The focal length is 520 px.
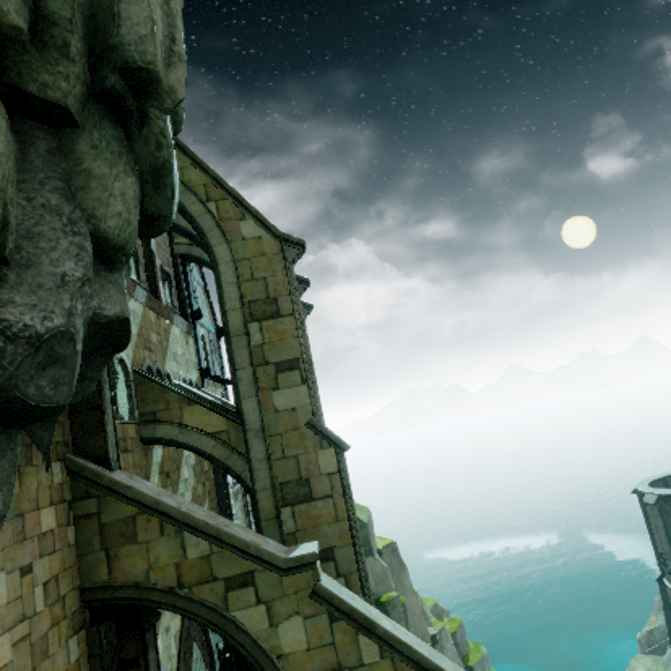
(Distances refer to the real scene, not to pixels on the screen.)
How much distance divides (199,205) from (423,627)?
66.4 ft

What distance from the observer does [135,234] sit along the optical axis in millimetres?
9889

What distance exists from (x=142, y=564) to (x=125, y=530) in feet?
2.39

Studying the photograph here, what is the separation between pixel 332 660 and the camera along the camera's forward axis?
10317 millimetres

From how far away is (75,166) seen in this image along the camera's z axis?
29.4 feet

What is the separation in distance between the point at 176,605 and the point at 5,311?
6.40 m

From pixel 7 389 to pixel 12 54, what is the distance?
16.2ft

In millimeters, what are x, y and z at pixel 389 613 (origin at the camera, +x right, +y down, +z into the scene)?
(2116, 10622, 20332)

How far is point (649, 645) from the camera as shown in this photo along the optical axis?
35.8m

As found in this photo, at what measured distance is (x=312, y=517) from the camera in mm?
14790

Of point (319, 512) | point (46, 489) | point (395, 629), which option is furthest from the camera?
point (319, 512)

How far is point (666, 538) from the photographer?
1211 inches

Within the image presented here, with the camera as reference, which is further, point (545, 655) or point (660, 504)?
point (545, 655)

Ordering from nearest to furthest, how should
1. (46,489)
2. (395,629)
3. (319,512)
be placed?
(46,489) → (395,629) → (319,512)

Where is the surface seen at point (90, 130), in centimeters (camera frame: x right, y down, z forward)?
(-420, -355, 909)

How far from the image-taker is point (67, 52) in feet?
27.3

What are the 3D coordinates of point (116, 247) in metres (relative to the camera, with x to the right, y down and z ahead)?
(-3.91, -1.60, 9.54)

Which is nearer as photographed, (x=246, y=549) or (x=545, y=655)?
(x=246, y=549)

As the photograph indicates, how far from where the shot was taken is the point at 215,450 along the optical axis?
1506 cm

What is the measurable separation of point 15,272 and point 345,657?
900 cm

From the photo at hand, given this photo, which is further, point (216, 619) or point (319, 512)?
point (319, 512)

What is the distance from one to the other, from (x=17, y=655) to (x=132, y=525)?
270 cm

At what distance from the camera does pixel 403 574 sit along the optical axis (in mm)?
24132
